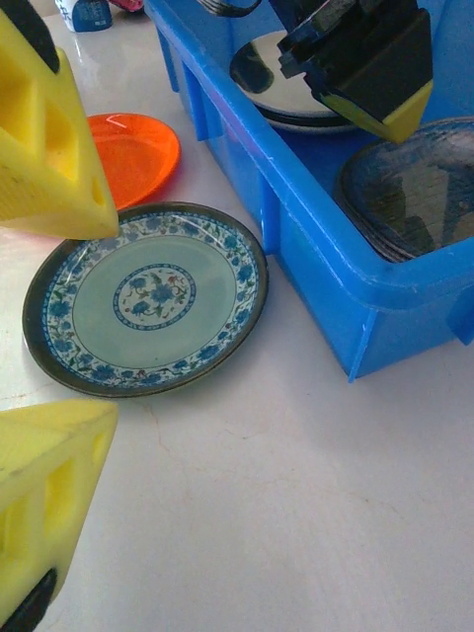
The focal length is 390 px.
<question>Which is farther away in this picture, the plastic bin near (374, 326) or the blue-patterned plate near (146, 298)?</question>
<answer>The blue-patterned plate.</answer>
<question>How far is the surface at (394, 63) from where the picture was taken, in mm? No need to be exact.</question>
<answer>216 mm.</answer>
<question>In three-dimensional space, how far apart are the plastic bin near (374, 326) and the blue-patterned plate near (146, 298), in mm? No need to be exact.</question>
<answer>149 mm.</answer>
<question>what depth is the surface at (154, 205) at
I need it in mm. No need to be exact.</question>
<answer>281 mm.</answer>
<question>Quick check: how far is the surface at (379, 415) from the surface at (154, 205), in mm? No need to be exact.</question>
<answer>204 mm.</answer>
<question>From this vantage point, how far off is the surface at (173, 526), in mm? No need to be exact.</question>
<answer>174 mm.</answer>
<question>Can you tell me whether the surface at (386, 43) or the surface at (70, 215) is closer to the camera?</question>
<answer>The surface at (70, 215).</answer>
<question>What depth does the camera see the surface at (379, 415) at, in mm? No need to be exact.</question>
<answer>194 mm.</answer>
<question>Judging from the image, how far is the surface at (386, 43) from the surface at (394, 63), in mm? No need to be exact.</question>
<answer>12 mm.</answer>
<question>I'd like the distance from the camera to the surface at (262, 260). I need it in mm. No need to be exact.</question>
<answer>240 mm.</answer>
